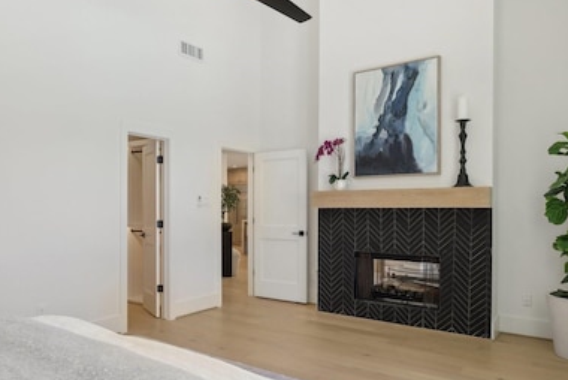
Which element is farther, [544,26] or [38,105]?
[544,26]

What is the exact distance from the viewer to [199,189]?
523 cm

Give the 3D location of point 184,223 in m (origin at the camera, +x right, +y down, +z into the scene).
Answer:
(-1.15, 0.38, 5.01)

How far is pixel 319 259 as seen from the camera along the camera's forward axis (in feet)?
18.0

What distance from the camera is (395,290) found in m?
5.28

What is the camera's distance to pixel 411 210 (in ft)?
16.6

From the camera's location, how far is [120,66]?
14.1 feet

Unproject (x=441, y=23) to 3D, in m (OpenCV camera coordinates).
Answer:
(1.56, -1.70, 5.01)

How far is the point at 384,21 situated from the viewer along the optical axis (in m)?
5.27

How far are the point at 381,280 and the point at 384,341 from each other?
1108 mm

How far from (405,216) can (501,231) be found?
0.90m

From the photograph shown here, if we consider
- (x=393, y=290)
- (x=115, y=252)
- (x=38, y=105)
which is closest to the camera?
(x=38, y=105)

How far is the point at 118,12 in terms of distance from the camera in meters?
4.31

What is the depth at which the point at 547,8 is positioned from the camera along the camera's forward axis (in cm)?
489

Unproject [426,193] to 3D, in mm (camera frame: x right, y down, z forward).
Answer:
(1388, 46, 4802)

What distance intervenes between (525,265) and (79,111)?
180 inches

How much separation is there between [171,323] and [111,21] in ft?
10.3

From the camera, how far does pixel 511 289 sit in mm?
4925

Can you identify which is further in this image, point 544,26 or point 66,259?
point 544,26

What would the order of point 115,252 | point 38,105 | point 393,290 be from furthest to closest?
point 393,290
point 115,252
point 38,105

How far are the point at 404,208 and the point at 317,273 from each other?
126cm

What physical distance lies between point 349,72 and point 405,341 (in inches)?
117

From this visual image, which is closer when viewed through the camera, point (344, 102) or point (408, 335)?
point (408, 335)
